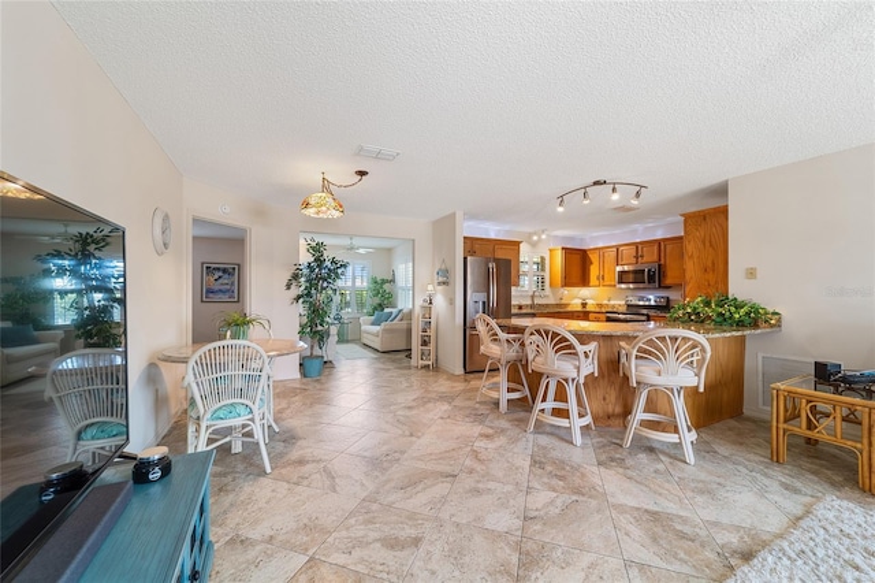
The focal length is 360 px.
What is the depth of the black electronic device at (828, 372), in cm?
263.9
